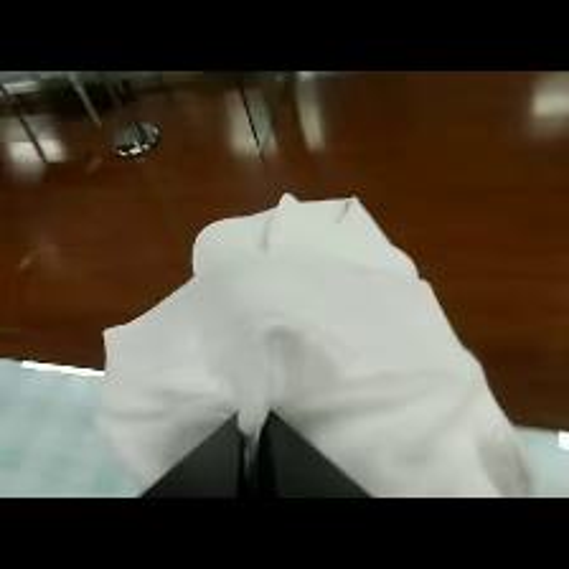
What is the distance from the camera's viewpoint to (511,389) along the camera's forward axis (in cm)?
69.4

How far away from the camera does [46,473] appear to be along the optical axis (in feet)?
2.503

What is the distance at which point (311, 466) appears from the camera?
0.155 metres

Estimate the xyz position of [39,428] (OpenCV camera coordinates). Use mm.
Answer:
(-290, 156, 813)

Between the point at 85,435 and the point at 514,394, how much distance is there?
0.548 m

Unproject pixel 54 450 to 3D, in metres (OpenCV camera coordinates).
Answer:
(-0.259, 0.181, 0.783)

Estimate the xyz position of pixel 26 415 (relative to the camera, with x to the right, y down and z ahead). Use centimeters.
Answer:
(-31.6, 14.2, 83.5)

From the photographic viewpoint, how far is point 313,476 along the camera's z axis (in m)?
0.145

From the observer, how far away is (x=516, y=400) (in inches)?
26.85

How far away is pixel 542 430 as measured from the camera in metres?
0.654

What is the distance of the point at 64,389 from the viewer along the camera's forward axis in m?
0.847

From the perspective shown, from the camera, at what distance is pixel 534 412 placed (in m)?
0.669

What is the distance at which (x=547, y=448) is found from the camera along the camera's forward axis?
24.92 inches
